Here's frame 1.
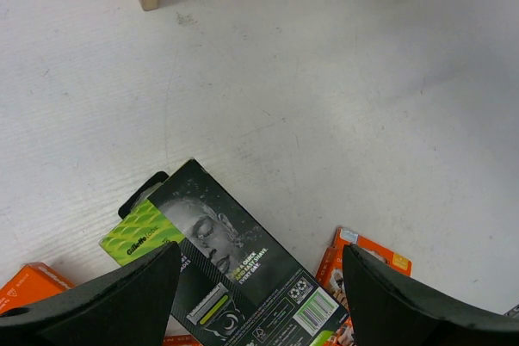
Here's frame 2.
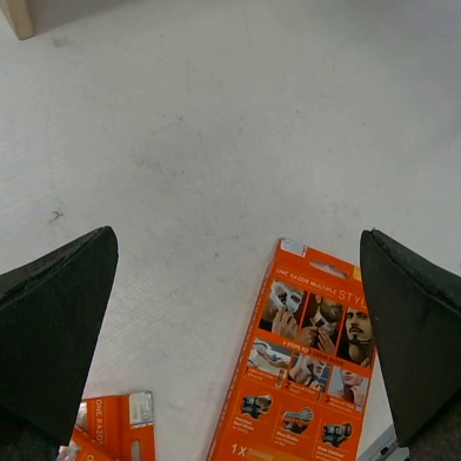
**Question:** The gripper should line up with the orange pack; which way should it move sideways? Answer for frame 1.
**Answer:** left

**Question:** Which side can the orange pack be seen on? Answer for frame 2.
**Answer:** right

